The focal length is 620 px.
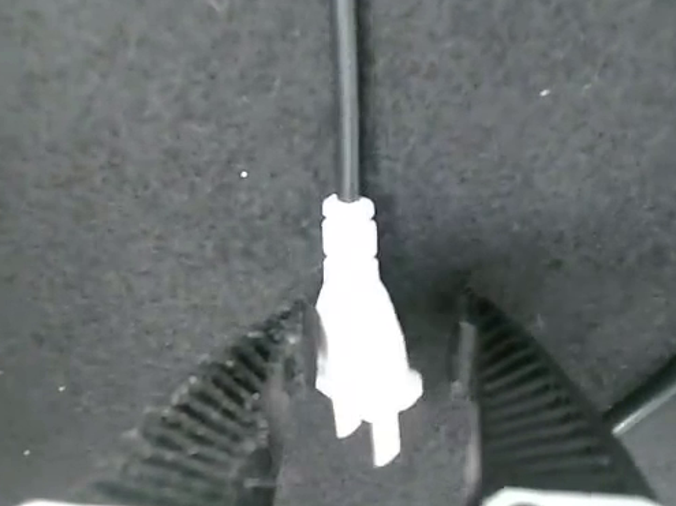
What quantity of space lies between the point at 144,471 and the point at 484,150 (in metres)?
0.07

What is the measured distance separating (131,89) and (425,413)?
0.289 ft

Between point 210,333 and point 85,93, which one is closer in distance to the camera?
point 85,93

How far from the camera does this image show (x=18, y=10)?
3.90 inches

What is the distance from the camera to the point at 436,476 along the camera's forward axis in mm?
145

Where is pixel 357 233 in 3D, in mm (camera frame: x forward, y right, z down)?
(107, 3, -3)

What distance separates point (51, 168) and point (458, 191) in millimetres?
72

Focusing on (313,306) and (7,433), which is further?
(7,433)

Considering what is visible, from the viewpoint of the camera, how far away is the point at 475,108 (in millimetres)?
101

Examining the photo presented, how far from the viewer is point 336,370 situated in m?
0.12

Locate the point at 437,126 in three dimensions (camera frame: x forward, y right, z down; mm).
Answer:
(103, 17, -21)

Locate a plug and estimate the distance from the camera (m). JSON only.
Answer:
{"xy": [353, 288], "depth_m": 0.110}

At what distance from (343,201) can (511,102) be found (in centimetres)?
3.2

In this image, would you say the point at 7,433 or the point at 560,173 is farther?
the point at 7,433

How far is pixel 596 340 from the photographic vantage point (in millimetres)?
123

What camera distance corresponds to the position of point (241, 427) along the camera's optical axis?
0.314 ft

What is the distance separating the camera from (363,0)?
0.09 metres

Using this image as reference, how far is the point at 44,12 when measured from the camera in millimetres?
99
